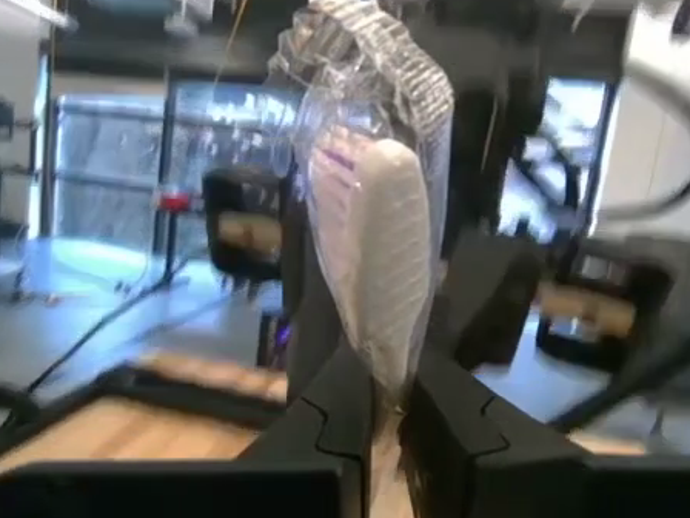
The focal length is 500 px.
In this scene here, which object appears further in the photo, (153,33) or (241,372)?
(153,33)

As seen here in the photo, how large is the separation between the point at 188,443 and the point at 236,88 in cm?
434.6

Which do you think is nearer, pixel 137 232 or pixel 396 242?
pixel 396 242

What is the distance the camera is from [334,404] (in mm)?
71

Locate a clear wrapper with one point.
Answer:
(375, 238)

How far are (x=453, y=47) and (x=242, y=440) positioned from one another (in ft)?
1.726

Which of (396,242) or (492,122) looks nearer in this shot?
(396,242)

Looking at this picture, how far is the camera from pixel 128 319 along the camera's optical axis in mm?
3682

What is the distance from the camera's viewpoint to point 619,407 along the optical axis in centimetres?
52.9

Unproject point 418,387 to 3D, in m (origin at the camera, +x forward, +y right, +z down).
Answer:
(0.080, 0.012, 0.020)

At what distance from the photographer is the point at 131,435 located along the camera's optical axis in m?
0.565

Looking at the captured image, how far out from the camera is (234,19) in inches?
172.51

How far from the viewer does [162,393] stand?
65.1cm

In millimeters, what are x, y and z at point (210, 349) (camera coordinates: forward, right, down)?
(3332, -904, 604)

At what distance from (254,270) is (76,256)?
542.3 centimetres

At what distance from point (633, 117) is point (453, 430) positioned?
4211mm

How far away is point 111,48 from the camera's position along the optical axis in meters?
4.621

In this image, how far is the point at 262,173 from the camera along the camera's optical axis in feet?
0.698
